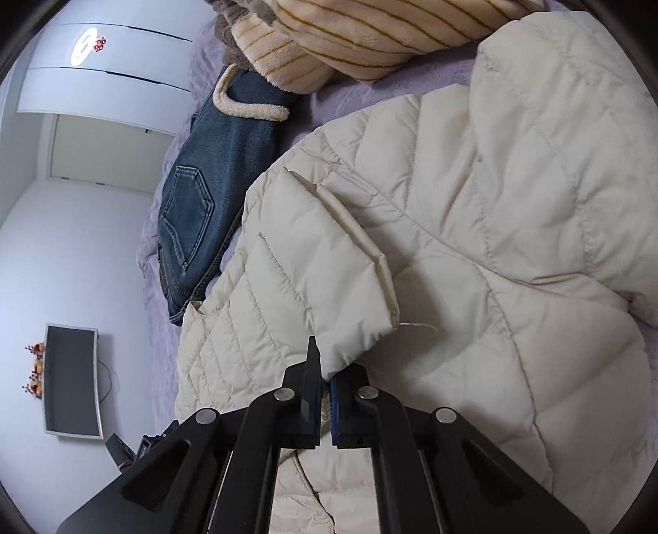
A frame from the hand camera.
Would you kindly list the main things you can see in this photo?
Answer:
Puffer jacket, jeans, striped fabric, lilac bedding, wall-mounted screen, white cabinets, gripper
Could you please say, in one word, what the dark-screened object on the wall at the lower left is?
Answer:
Television
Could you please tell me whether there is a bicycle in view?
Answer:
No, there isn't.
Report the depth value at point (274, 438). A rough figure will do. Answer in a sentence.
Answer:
It's about 61 mm away.
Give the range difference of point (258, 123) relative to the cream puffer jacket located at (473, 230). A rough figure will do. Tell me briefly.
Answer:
Around 128 mm deeper.
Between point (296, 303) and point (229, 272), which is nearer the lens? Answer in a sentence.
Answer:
The nearer one is point (296, 303).
